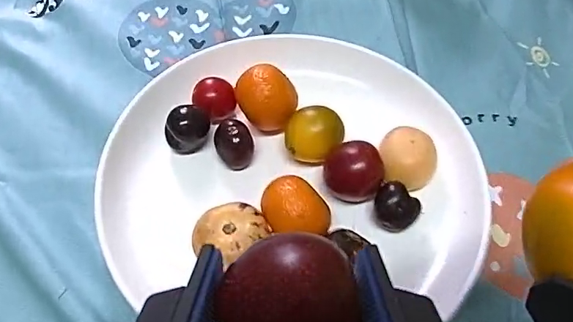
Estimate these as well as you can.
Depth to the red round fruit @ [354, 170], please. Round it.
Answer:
27 centimetres
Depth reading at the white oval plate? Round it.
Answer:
29 centimetres
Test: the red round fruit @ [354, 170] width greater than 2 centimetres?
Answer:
Yes
